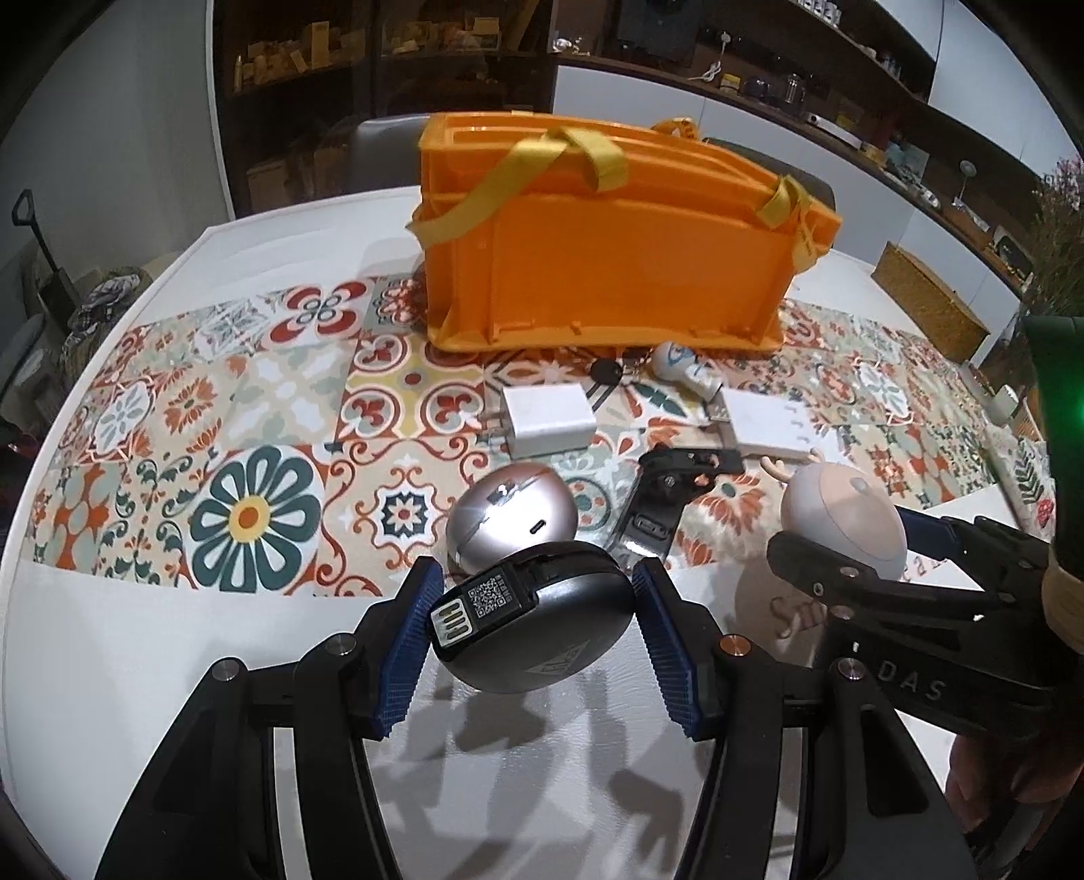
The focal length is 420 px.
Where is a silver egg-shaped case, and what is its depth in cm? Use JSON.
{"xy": [509, 518], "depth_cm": 17.5}
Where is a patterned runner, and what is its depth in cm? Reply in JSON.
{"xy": [258, 420], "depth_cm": 22.9}
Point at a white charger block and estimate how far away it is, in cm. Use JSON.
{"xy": [549, 422], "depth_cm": 21.9}
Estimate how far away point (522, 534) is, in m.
0.173
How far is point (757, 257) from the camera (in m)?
0.238
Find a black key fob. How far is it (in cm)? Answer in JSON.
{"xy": [607, 371], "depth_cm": 27.7}
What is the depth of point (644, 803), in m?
0.130
